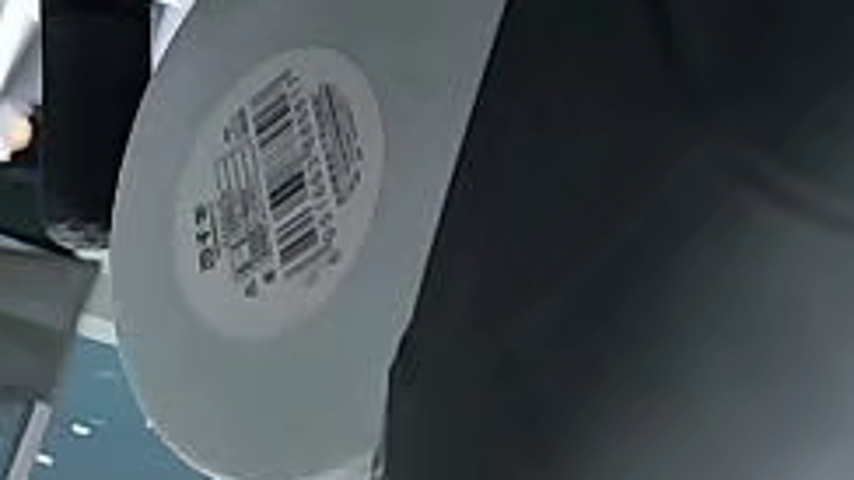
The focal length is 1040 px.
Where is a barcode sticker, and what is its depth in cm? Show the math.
Location: (285, 166)
Endpoints: (280, 57), (280, 327)
Apparent span = 327 - 57 = 270 px
Real span ~ 2.9 cm
Distance from the camera = focal length * real span / apparent span = 1040 * 2.9 / 270 = 11.2 cm
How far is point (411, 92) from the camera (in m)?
0.100
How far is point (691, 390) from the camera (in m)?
0.051
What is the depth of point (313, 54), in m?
0.110
